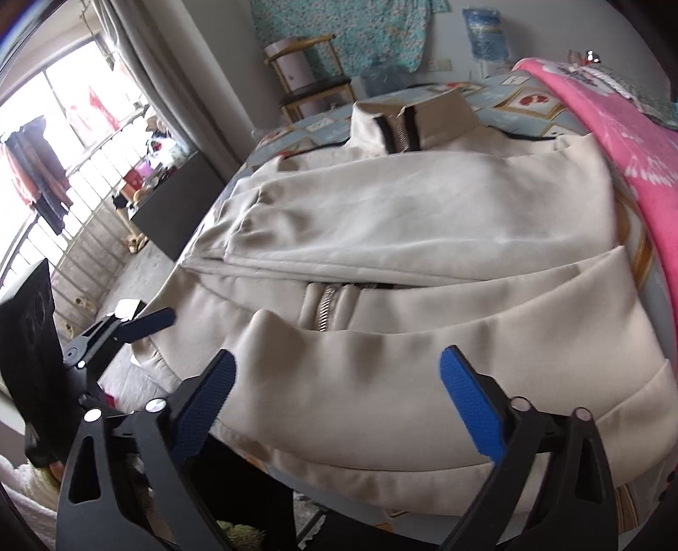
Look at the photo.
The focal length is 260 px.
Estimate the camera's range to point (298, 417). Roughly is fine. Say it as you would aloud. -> Fourteen centimetres.
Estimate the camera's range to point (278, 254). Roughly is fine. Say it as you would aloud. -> Twenty-three centimetres.
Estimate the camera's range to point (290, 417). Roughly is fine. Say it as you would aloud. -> Fourteen centimetres.
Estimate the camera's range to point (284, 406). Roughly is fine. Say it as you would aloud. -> Fourteen centimetres.
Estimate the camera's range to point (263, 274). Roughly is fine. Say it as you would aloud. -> Twenty-three centimetres.
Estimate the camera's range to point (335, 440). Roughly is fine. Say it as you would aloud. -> Twelve centimetres.
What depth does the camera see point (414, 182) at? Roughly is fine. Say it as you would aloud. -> Twenty-three centimetres.
